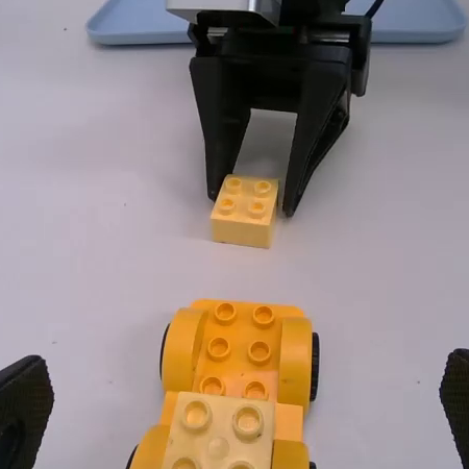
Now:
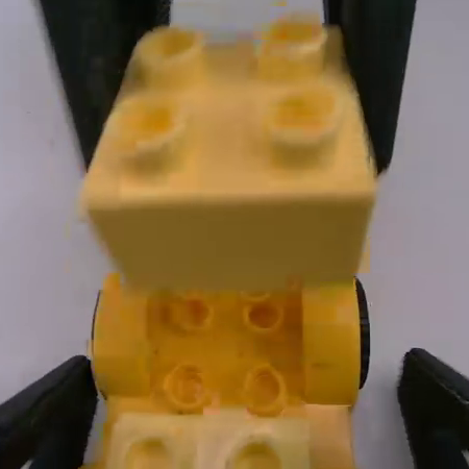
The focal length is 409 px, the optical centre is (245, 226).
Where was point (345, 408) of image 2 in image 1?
[300, 407]
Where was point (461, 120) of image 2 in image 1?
[411, 231]
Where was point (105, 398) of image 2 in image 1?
[166, 393]
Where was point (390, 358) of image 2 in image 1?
[340, 391]
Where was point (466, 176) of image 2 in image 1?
[408, 272]
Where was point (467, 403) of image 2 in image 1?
on the gripper
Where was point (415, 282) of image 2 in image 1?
[362, 344]
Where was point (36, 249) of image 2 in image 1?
[114, 302]
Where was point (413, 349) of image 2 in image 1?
on the gripper
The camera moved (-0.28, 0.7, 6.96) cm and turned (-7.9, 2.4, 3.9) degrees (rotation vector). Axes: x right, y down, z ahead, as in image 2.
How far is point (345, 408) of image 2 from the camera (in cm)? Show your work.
Same point in image 1: (300, 407)
Lens distortion: small
Corrected for the turn = (300, 407) rotated by (7.9, -2.4, -3.9) degrees = (290, 339)
Shift in y = 339 − 408 = -69 px
Pixels from centre = 339 − 226 = 113 px
Depth = (focal length × move down − pixels from centre × move ahead) / shift = (409 × 0.7 − 113 × 6.96) / (-69) = (286.3 − 786.48) / (-69) = -500.18 / (-69) = 7.2 cm
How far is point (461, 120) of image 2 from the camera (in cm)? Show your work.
Same point in image 1: (411, 231)
Lens distortion: small
Corrected for the turn = (411, 231) rotated by (7.9, -2.4, -3.9) degrees = (391, 164)
Shift in x = 391 − 461 = -70 px
Pixels from centre = 391 − 245 = 146 px
Depth = (focal length × move right − pixels from centre × move ahead) / shift = (409 × (-0.28) − 146 × 6.96) / (-70) = (-114.52 − 1016.16) / (-70) = -1130.68 / (-70) = 16.2 cm
